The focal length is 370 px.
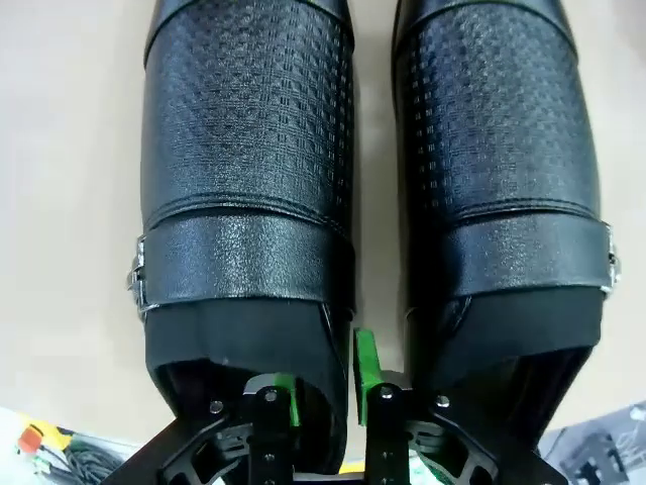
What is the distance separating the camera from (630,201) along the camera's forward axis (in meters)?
0.169

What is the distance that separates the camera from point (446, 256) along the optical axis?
0.107 metres

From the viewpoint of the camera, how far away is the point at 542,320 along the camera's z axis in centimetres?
9.0

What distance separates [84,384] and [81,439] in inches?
16.02

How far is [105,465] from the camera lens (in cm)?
47.9

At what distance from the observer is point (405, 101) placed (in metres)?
0.128

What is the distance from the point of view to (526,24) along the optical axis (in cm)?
9.7

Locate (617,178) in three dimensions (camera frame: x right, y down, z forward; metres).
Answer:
(0.175, -0.043, 0.163)

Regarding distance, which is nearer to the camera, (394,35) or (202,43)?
(202,43)

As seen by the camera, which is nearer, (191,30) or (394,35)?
(191,30)

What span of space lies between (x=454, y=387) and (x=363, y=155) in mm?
108

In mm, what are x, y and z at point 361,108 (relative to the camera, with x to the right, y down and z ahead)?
(17, -63, 154)

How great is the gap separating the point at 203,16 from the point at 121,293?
16.1cm

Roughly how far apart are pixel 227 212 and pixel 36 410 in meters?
0.344

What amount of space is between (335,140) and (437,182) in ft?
0.118

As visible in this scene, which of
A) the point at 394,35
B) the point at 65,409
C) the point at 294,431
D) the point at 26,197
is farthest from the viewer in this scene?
the point at 65,409

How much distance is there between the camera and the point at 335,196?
112 millimetres

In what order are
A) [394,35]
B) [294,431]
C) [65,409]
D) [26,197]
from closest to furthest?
[294,431] < [394,35] < [26,197] < [65,409]

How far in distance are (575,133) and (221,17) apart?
125 millimetres

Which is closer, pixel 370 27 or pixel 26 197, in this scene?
pixel 370 27

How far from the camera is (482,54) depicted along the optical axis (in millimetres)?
100

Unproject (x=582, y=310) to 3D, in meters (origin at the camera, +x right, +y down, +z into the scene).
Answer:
(0.078, 0.018, 0.089)

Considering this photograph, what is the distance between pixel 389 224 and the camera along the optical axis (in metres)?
0.177
